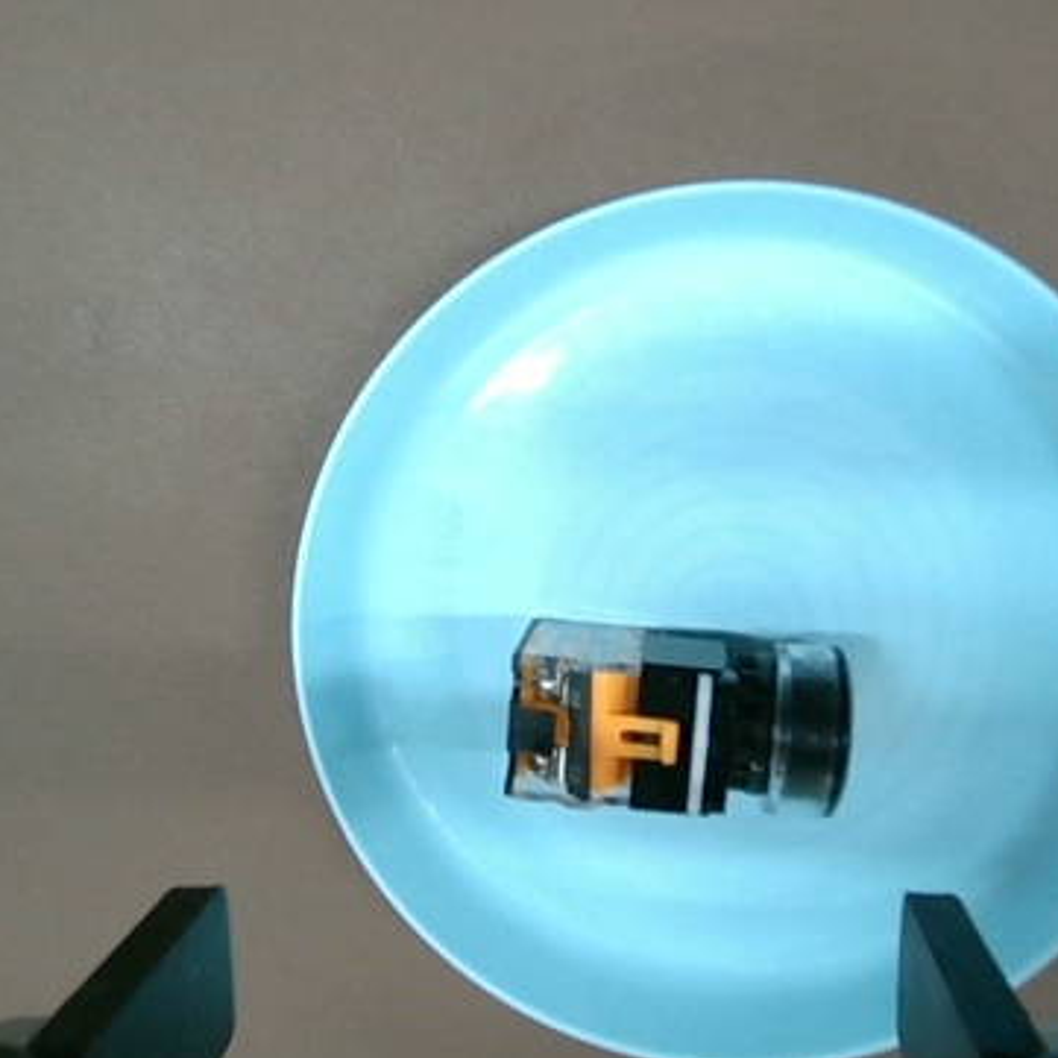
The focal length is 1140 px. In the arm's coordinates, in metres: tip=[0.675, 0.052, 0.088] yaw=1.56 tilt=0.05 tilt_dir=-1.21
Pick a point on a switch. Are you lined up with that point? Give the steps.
Switch: pixel (672, 725)
Going straight down, the gripper lands at: (596, 819)
Error right in the image ≈ 0.015 m
Error up in the image ≈ 0.018 m
Image right, in the arm's axes = (cos(yaw), sin(yaw)) = (cos(1.56), sin(1.56)) = (0.011, 1.000)
Image up, in the arm's axes = (-sin(yaw), cos(yaw)) = (-1.000, 0.011)
Move = error right × image right + error up × image up = 0.015 × (0.011, 1.000) + 0.018 × (-1.000, 0.011) = (-0.018, 0.015) m
Target = tip + move = (0.675, 0.052) + (-0.018, 0.015) = (0.657, 0.067) m
Distance to move = √((-0.018)² + 0.015²) = 0.023 m
Lined up (within 0.02 m)? 0.023 ≥ 0.02, so no
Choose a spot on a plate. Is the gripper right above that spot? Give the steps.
Plate: pixel (980, 397)
Going straight down, the gripper lands at: (596, 819)
Error right in the image ≈ 0.078 m
Error up in the image ≈ 0.079 m
Image right, in the arm's axes = (cos(yaw), sin(yaw)) = (cos(1.56), sin(1.56)) = (0.011, 1.000)
Image up, in the arm's axes = (-sin(yaw), cos(yaw)) = (-1.000, 0.011)
Move = error right × image right + error up × image up = 0.078 × (0.011, 1.000) + 0.079 × (-1.000, 0.011) = (-0.078, 0.079) m
Target = tip + move = (0.675, 0.052) + (-0.078, 0.079) = (0.597, 0.131) m
Distance to move = √((-0.078)² + 0.079²) = 0.111 m
Lined up (within 0.02 m)? 0.111 ≥ 0.02, so no
